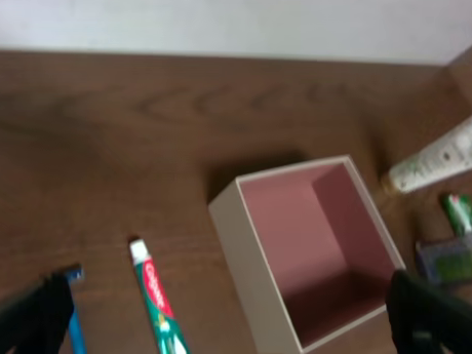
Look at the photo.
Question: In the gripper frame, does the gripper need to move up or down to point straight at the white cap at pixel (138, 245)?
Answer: For pointing at the white cap at pixel (138, 245), the required vertical shift in the gripper's frame is down.

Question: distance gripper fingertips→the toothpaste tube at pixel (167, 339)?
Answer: It's 30 cm.

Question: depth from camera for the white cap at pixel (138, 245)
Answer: Roughly 38 cm from the viewpoint.

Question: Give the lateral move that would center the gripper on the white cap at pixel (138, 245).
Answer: 9 cm to the left to line up with the white cap at pixel (138, 245).

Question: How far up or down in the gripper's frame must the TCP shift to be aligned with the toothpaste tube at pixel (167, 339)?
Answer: The up/down move of the end effector in its own frame that lines it up with the toothpaste tube at pixel (167, 339) is 25 cm down.

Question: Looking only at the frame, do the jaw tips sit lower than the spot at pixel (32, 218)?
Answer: Yes.

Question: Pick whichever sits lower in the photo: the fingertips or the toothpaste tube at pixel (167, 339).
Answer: The toothpaste tube at pixel (167, 339) is lower in the photo.

